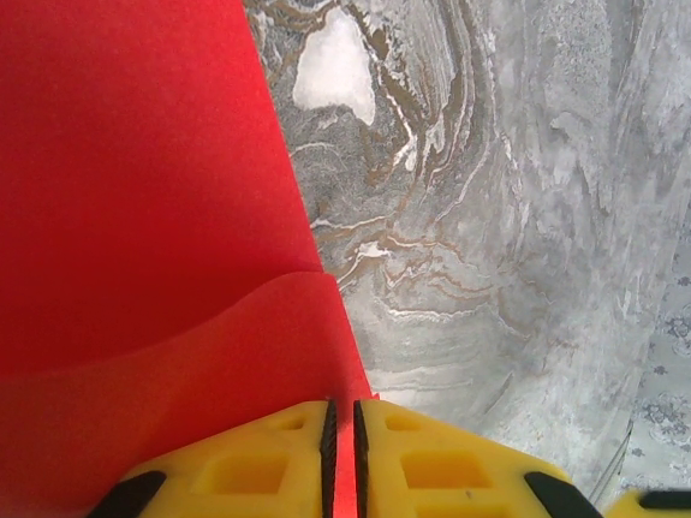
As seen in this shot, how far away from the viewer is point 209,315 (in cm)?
7.0

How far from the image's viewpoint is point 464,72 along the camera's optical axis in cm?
11.3

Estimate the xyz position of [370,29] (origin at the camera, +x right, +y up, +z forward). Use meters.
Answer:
(0.005, 0.042, 0.085)

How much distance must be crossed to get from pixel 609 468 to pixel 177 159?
2.053 ft

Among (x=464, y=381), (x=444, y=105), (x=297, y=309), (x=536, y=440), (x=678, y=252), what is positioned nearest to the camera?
(x=297, y=309)

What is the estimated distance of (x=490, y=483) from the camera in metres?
0.062

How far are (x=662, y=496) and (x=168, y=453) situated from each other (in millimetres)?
136

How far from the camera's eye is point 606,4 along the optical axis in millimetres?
176

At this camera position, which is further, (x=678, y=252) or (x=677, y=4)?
(x=678, y=252)

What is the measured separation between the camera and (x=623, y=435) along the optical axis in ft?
1.823

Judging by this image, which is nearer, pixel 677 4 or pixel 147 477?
pixel 147 477

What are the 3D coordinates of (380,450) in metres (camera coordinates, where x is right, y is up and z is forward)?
(0.005, -0.028, 0.070)

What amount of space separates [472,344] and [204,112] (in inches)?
4.78

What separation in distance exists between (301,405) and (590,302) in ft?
0.779

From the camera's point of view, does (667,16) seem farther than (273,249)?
Yes

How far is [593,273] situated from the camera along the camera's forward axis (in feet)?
0.851

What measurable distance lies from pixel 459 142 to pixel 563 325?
155 millimetres

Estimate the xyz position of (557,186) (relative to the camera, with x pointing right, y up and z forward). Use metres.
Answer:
(0.082, 0.028, 0.182)

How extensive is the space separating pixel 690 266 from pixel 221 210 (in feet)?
2.103

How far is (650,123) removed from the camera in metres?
0.284

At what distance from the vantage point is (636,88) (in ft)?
0.788

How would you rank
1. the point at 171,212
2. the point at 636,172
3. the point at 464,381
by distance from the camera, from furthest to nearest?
the point at 636,172 > the point at 464,381 > the point at 171,212

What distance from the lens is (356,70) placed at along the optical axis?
85 millimetres
